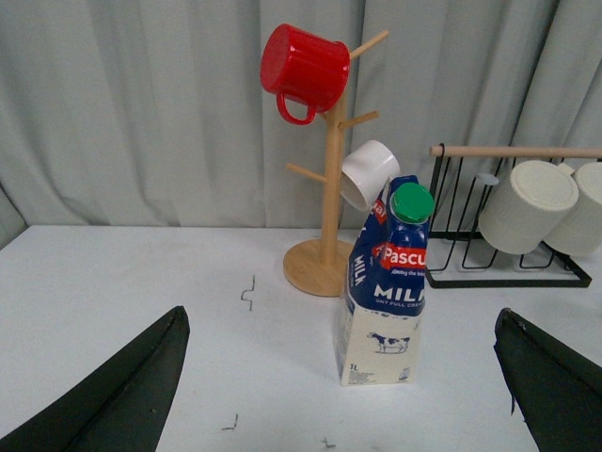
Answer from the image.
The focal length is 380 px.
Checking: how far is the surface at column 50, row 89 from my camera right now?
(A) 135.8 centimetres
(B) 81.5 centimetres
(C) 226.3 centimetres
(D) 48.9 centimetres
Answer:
D
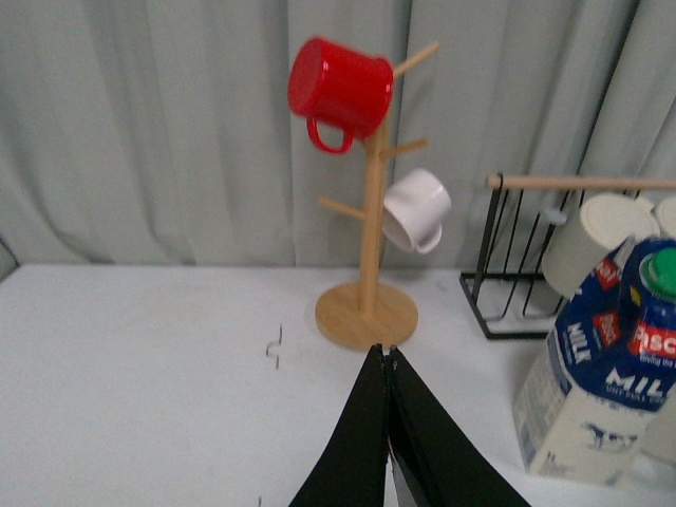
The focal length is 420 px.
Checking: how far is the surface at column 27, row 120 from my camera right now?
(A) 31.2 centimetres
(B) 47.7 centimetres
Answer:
B
